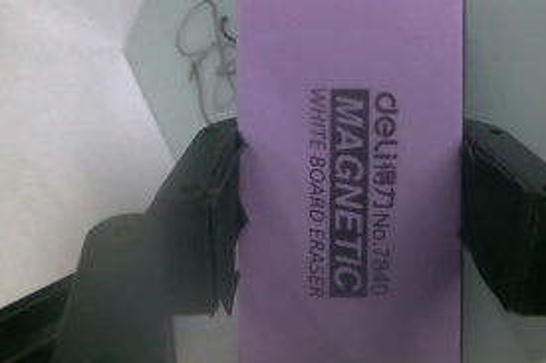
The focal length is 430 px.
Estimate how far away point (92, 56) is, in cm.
23.3
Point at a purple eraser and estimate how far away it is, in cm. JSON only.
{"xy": [348, 62], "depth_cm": 8.3}
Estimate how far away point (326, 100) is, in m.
0.082
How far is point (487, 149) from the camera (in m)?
0.077
